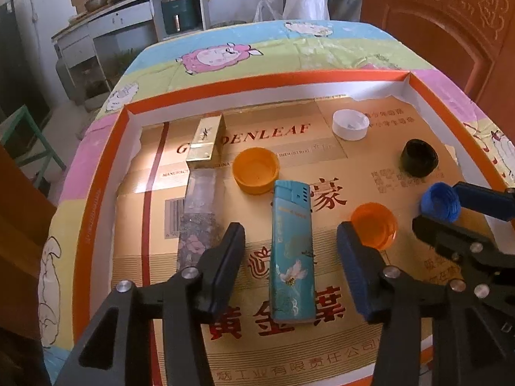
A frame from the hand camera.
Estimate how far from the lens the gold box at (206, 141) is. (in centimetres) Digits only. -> 15.6
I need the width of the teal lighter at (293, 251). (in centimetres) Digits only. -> 2.2
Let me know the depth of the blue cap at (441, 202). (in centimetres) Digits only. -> 14.1
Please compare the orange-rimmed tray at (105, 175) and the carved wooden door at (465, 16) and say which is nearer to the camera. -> orange-rimmed tray
